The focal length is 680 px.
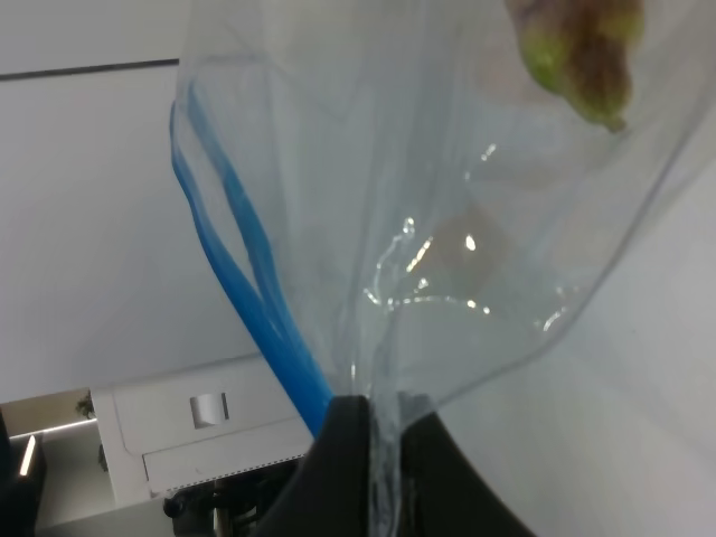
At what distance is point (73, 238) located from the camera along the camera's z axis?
691 millimetres

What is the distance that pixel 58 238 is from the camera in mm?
687

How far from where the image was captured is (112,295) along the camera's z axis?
73.9 centimetres

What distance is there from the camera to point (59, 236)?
27.02 inches

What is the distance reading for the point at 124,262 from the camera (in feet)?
2.362

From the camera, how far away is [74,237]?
69.1cm

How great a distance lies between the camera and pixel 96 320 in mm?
752

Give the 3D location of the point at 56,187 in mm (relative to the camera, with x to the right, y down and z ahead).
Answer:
(-292, -79, 661)

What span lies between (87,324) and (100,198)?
0.158m

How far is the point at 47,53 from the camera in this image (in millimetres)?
594

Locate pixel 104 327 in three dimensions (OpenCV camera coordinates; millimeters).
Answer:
(-284, 64, 761)

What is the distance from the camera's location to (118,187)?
0.674 meters

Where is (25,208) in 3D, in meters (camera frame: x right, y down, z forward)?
(-0.323, -0.059, 0.664)
